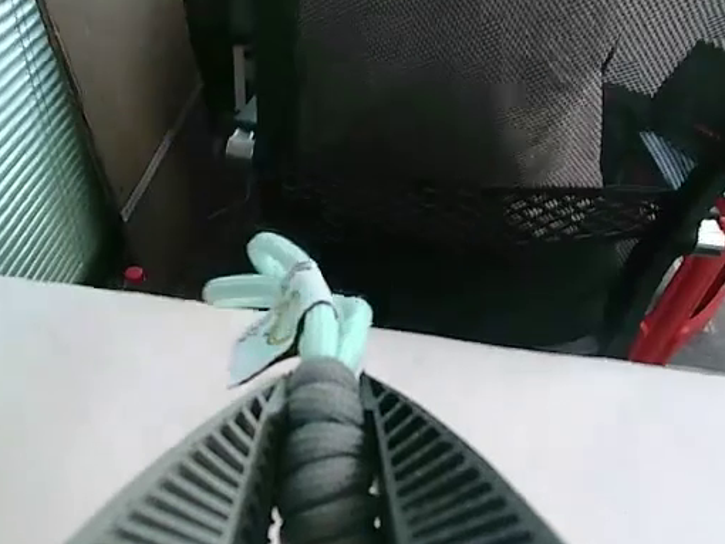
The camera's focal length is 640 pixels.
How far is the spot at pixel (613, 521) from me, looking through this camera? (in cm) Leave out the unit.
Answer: 34.5
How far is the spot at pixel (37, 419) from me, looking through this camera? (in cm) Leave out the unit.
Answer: 34.7
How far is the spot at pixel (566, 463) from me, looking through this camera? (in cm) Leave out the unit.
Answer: 36.7
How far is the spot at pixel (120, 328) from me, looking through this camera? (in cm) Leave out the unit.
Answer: 39.7
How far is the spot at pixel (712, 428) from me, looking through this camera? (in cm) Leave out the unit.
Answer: 39.6
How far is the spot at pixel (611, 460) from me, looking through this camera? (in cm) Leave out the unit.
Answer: 37.1
